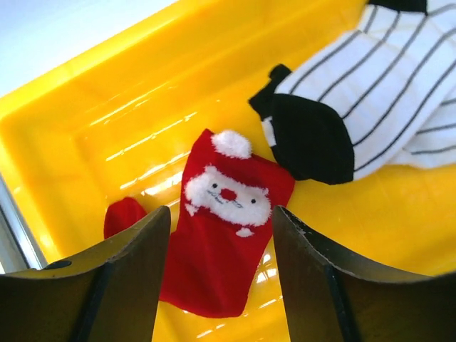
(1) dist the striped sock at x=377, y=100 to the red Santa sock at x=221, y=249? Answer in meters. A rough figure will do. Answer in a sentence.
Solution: Going straight from the striped sock at x=377, y=100 to the red Santa sock at x=221, y=249 covers 0.14 m.
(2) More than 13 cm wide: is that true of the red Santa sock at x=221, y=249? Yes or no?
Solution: no
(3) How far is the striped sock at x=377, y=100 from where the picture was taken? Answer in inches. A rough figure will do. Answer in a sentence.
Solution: Looking through the camera, the striped sock at x=377, y=100 is about 7 in away.
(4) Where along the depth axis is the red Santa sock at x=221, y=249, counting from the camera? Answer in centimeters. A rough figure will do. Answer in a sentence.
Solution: The red Santa sock at x=221, y=249 appears at a camera distance of 20 cm.
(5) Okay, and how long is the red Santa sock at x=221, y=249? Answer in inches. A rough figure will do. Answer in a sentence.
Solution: The true length of the red Santa sock at x=221, y=249, not its pixel size, is 5 in.
